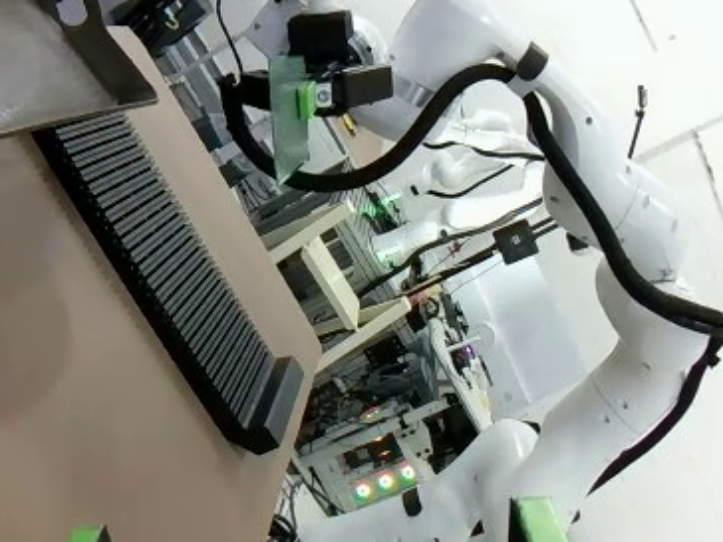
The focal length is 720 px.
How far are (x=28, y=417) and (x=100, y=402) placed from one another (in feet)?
0.302

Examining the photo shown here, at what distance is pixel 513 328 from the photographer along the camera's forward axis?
2.664 m

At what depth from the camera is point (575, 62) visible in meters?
4.147

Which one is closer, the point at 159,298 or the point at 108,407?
the point at 108,407

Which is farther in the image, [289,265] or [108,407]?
[289,265]

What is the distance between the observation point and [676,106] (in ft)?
13.826

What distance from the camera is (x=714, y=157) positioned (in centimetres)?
430.4

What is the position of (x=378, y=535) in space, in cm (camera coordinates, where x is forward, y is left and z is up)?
(98.7, -2.9, -37.8)

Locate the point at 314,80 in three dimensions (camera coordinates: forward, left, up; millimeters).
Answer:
(609, 38, 165)

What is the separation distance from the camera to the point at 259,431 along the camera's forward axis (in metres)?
0.740

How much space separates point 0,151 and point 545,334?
2.293m

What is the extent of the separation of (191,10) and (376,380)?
6.397 feet

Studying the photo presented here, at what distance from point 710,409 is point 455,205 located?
2.285m

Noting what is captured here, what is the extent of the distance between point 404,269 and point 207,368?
6.636 ft

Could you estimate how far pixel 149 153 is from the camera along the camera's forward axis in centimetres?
86.9

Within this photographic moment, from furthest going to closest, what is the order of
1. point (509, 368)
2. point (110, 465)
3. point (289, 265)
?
1. point (509, 368)
2. point (289, 265)
3. point (110, 465)

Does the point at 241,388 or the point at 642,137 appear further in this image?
the point at 642,137

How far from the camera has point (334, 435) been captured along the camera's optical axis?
311.2cm

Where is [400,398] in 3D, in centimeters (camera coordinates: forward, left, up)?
(317.6, -17.7, -56.3)

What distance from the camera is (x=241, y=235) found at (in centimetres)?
103.5

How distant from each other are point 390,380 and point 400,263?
0.758 meters

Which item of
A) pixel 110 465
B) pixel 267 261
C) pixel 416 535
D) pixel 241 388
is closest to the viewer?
pixel 110 465

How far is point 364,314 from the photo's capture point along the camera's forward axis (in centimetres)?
241.0
